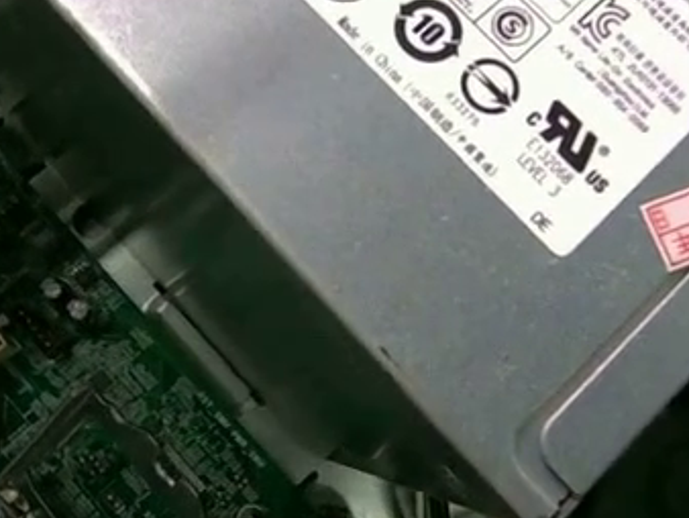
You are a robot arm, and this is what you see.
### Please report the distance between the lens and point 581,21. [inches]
Somewhere near 3.3 inches.

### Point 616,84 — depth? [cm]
Around 8.3 centimetres.

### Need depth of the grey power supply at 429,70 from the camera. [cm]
That's 8.0 centimetres.

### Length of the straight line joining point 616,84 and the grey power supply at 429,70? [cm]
Best guess: 1.9 centimetres.

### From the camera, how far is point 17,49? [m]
Roughly 0.117 metres from the viewpoint.

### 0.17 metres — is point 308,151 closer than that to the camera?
Yes

